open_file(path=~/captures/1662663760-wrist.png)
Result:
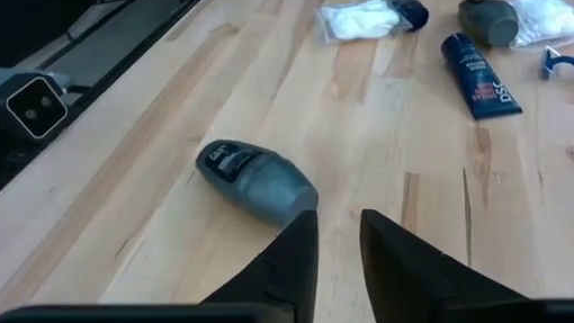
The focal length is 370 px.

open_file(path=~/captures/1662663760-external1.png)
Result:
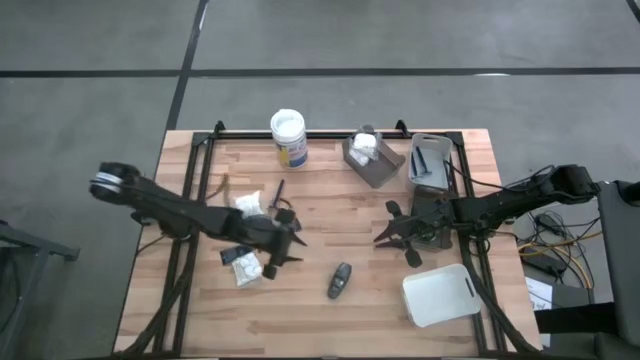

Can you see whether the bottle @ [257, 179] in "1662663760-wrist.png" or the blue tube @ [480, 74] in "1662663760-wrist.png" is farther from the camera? The blue tube.
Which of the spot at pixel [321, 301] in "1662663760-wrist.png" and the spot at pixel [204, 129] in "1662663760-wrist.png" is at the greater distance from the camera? The spot at pixel [204, 129] in "1662663760-wrist.png".
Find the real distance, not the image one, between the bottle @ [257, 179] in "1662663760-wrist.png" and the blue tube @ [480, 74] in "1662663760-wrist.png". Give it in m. 0.238m.
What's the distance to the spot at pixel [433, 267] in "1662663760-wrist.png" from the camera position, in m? 0.069m.
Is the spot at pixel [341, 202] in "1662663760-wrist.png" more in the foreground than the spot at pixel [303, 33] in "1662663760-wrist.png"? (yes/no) Yes.
